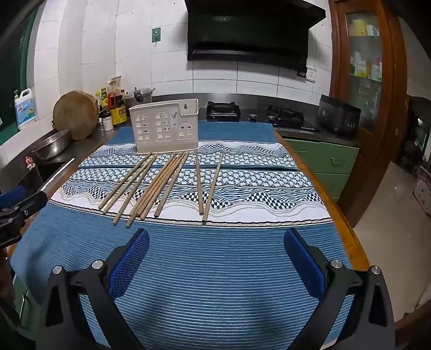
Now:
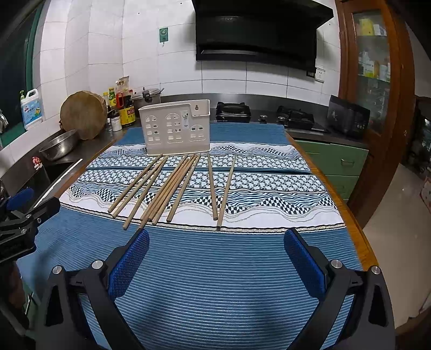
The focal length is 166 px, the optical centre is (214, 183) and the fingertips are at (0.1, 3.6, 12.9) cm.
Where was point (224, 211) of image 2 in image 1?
[209, 206]
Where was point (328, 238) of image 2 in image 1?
[314, 232]
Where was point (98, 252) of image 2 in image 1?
[89, 247]
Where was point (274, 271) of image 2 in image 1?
[259, 264]
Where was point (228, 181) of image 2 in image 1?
[214, 178]
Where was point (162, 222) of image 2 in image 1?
[150, 217]
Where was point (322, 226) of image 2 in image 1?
[308, 220]
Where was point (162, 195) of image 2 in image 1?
[150, 191]
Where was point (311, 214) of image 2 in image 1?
[297, 209]
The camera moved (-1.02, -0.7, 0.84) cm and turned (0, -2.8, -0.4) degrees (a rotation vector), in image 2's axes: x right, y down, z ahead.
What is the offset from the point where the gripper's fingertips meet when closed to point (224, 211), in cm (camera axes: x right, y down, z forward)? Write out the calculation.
Match in image 1: (209, 206)
Lens distortion: small
Corrected for the turn = (209, 206) rotated by (0, 2.8, 0.4) degrees = (217, 206)
Shift in x = 217 − 224 = -7 px, too small to triangulate
Depth by eye ≈ 27.8 cm
Right of the camera = (x − centre x) × depth ÷ focal length = (224 − 214) × 27.8 ÷ 166 = 1.7 cm
Down from the camera = (y − centre y) × depth ÷ focal length = (211 − 183) × 27.8 ÷ 166 = 4.7 cm
From the fingertips = (right, down, depth) − fingertips = (1.7, 4.7, 27.8) − (0.1, 3.6, 12.9) = (1.6, 1.1, 14.9) cm
Between the fingers? no
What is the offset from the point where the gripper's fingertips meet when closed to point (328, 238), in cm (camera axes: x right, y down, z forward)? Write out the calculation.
Match in image 1: (314, 232)
Lens distortion: too large to triangulate
Depth by eye ≈ 21.8 cm
Right of the camera ≈ 19.0 cm
Down from the camera ≈ 9.2 cm
From the fingertips = (right, down, depth) − fingertips = (19.0, 9.2, 21.8) − (0.1, 3.6, 12.9) = (18.9, 5.6, 8.9) cm
Between the fingers? no
